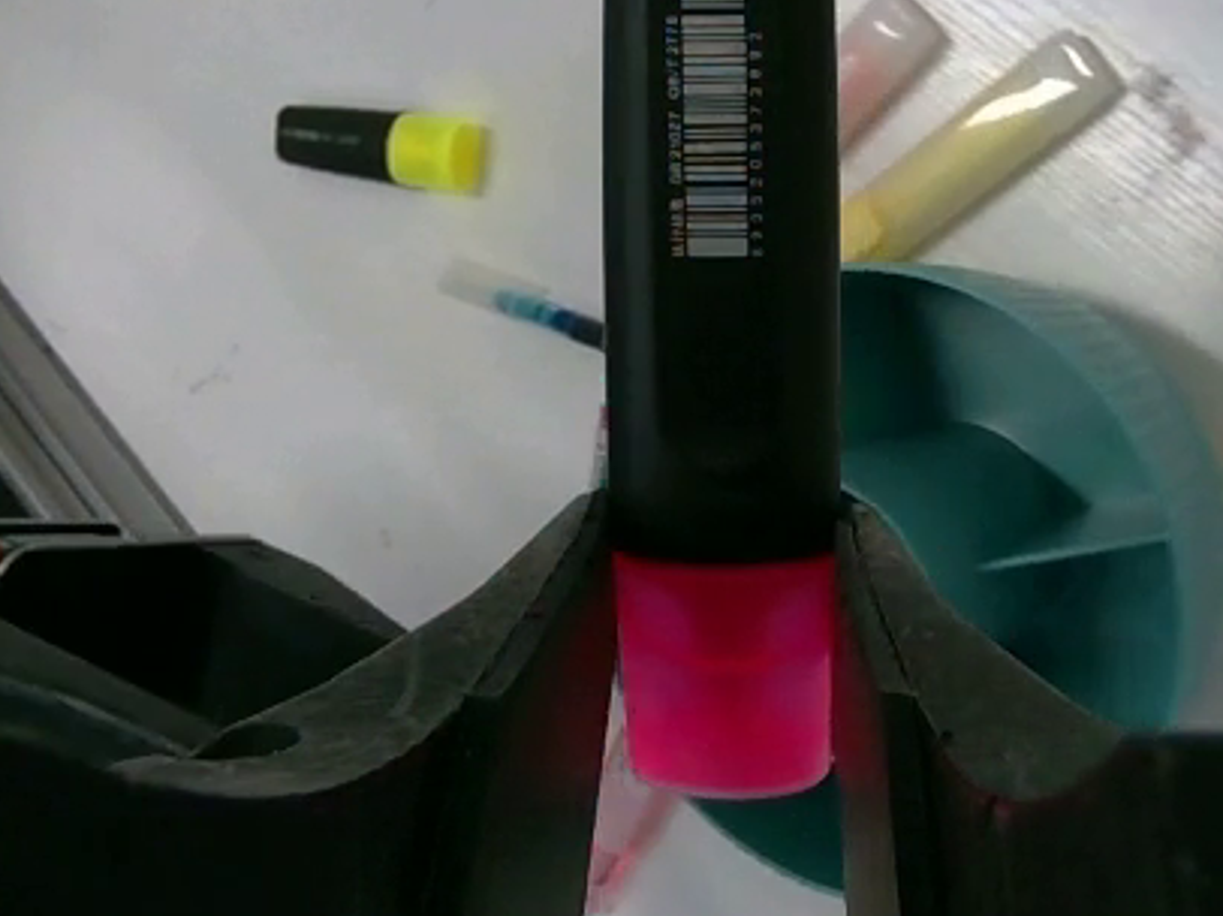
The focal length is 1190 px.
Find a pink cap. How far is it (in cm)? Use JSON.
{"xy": [721, 640], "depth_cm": 9.7}
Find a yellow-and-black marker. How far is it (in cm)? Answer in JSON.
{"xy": [414, 149], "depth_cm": 43.5}
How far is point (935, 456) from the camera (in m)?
0.287
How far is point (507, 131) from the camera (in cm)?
43.3
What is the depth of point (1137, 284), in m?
0.325
